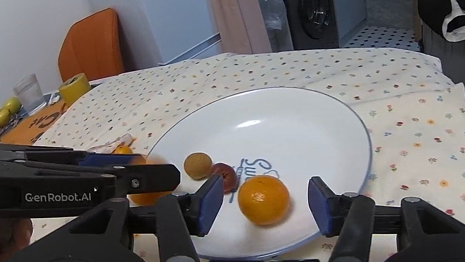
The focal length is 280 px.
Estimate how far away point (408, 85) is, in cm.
32.8
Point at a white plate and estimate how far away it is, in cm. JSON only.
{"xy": [294, 125], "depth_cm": 28.8}
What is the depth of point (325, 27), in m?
1.934
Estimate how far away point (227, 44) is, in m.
1.294
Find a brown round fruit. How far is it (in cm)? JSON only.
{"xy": [197, 165], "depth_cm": 25.6}
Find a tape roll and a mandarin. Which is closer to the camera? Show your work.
Tape roll: pixel (75, 87), depth ≈ 55.0 cm
Mandarin: pixel (264, 199), depth ≈ 19.6 cm
Depths: 19.6 < 55.0
Answer: mandarin
